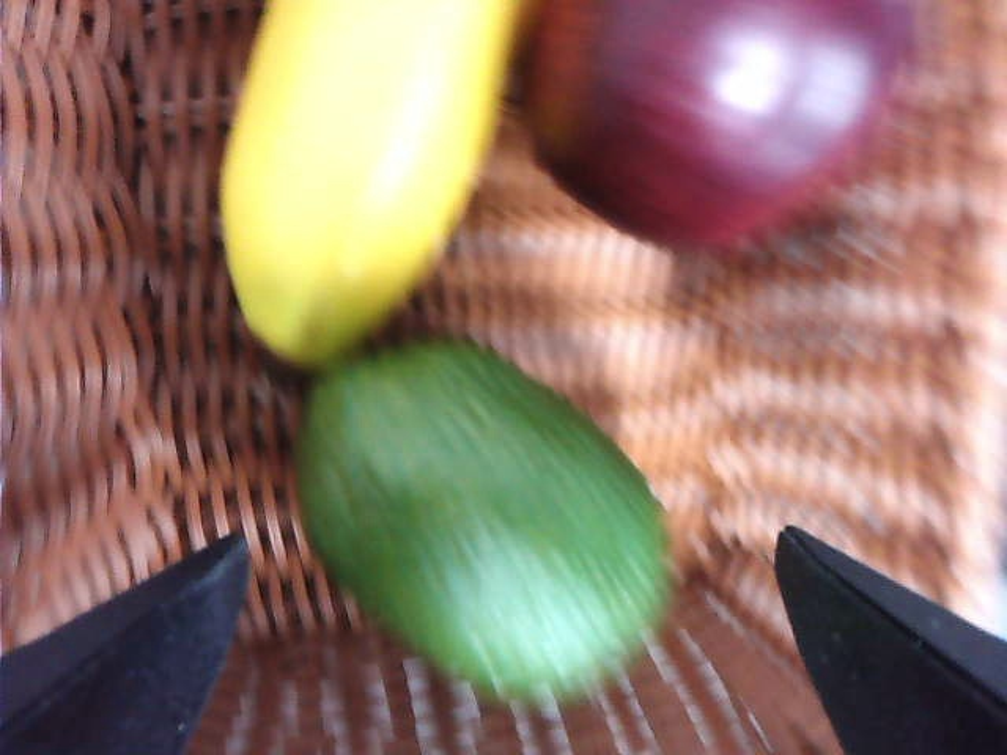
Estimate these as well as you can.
[request] If you packed items into a bag while scanning the picture left to right, would the dark reddish-purple fruit near column 716, row 103 go in after the banana?
a: no
b: yes
[reply] b
[request] Would the left-right distance between the banana and the dark reddish-purple fruit near column 716, row 103 start shrinking if the banana rolled toward the left of the picture?
a: yes
b: no
[reply] b
[request] If a scanner read this picture from top to bottom, which of the banana or the avocado would get scanned first?
a: the avocado
b: the banana
[reply] b
[request] Would cropping away the right half of this picture keep the part of the wicker basket near column 785, row 362 in view?
a: no
b: yes
[reply] a
[request] Which is nearer to bumping into the top border of the picture: the avocado or the banana?
a: the avocado
b: the banana
[reply] b
[request] If I poke the wicker basket near column 785, row 362 on its right side, will it slide toward the centre of the photo?
a: no
b: yes
[reply] b
